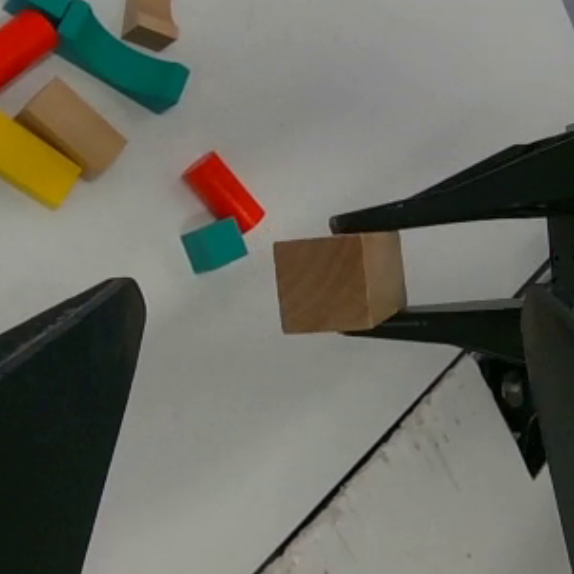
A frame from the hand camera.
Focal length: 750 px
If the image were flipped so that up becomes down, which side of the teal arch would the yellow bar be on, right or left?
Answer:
left
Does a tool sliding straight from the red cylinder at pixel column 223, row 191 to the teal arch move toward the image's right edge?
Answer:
no
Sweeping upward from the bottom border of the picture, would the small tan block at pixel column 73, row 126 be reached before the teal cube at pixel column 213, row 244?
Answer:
no
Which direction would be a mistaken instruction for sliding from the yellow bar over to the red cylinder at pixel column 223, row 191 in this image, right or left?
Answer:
left
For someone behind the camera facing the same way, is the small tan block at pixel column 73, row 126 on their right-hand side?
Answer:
no
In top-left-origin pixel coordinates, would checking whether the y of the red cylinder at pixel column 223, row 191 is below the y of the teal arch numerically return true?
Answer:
no
